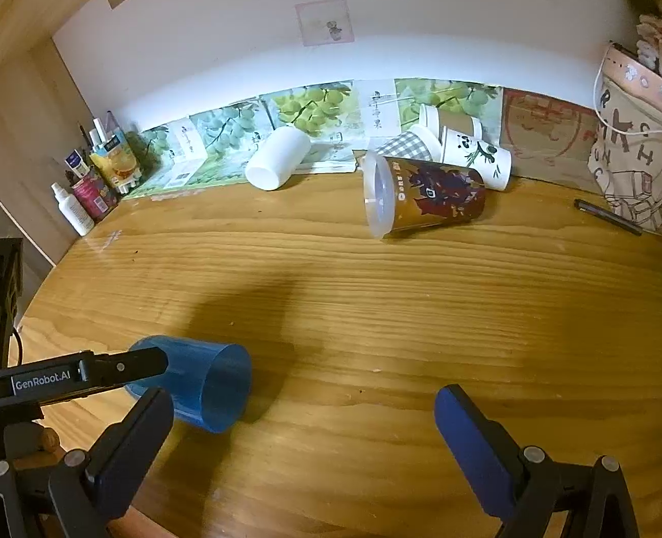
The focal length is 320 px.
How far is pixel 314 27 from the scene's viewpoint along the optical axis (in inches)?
13.74

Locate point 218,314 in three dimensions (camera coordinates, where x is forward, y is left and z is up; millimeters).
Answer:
(304, 114, -45)

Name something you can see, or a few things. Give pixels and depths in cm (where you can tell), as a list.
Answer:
- wooden table [403,304]: 27.3 cm
- clear lid [379,195]
- patterned bag [648,182]
- blue cup [199,381]: 18.2 cm

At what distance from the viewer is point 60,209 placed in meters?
0.46

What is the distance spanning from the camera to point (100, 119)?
18.14 inches

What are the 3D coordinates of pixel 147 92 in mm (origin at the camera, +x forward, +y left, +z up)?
(463, 340, 352)

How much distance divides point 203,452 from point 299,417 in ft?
0.29

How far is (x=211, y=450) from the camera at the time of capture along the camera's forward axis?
0.21 m

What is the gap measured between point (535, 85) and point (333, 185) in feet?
1.11

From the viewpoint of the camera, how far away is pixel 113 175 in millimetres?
526

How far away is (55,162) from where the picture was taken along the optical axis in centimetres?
44.1

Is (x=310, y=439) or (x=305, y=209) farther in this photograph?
(x=305, y=209)

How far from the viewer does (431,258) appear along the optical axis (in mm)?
302

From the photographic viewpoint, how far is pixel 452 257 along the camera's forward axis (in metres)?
0.30

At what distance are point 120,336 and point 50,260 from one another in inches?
14.75

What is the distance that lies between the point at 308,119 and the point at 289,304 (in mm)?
330

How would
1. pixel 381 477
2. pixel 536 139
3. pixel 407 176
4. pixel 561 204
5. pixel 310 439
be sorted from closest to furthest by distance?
pixel 381 477, pixel 310 439, pixel 407 176, pixel 561 204, pixel 536 139

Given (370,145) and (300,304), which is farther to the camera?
(370,145)
